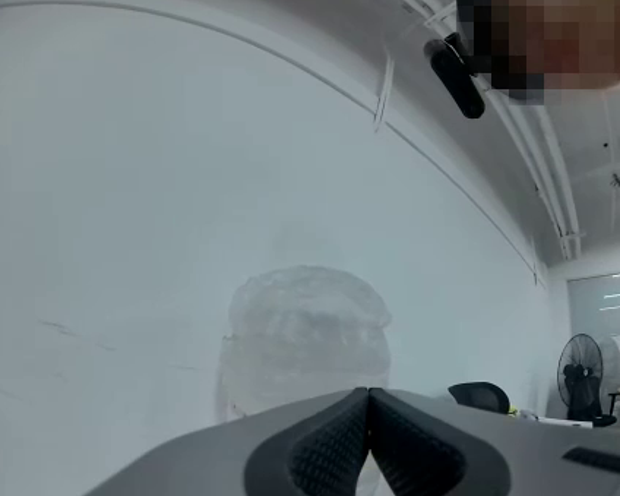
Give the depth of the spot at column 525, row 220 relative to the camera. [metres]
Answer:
About 1.742 metres
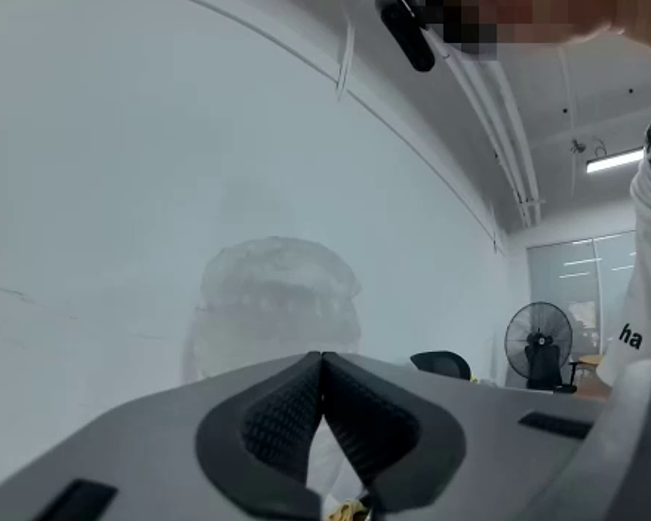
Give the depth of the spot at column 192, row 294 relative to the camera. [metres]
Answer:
About 0.387 metres
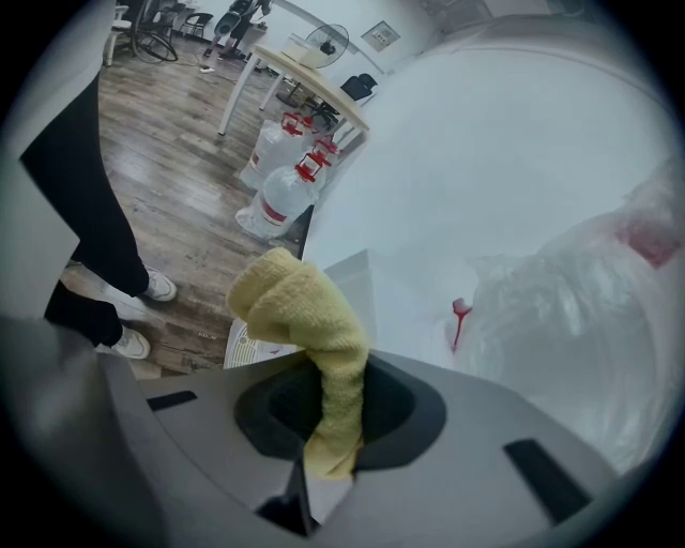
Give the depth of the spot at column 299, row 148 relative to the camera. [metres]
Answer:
About 0.817 metres
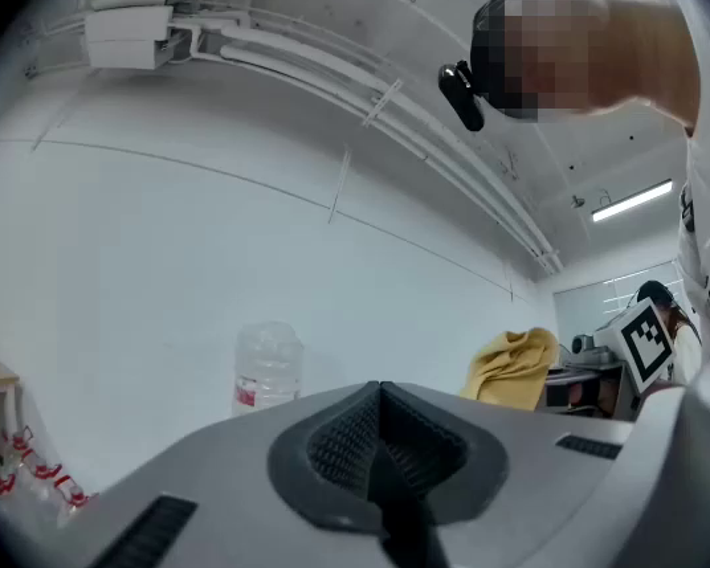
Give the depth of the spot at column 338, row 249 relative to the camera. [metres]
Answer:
About 1.150 metres
